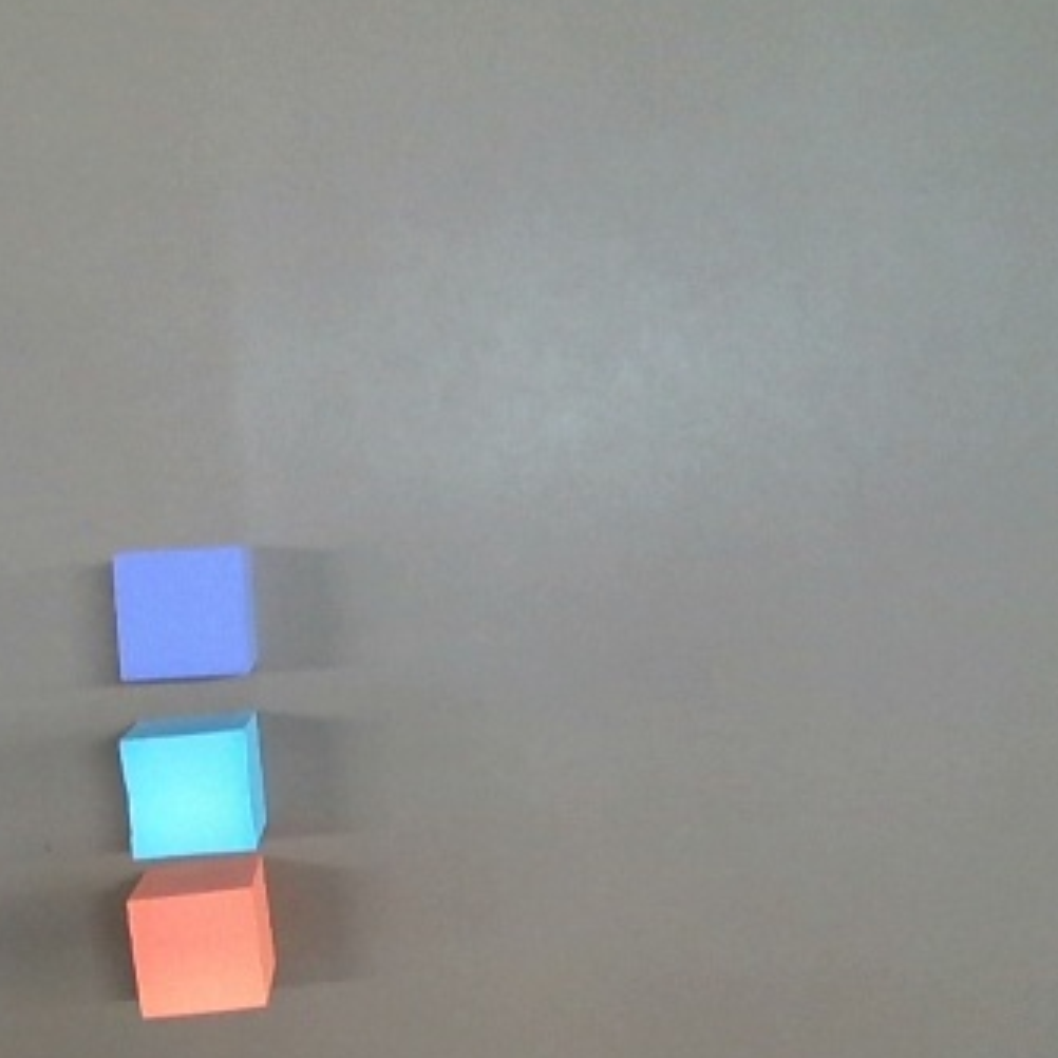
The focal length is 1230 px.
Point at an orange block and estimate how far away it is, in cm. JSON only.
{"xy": [197, 910], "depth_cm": 59.9}
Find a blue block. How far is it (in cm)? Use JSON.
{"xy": [191, 768], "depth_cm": 58.9}
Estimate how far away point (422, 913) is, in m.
0.66
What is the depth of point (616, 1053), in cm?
67.1
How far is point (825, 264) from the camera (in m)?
0.61
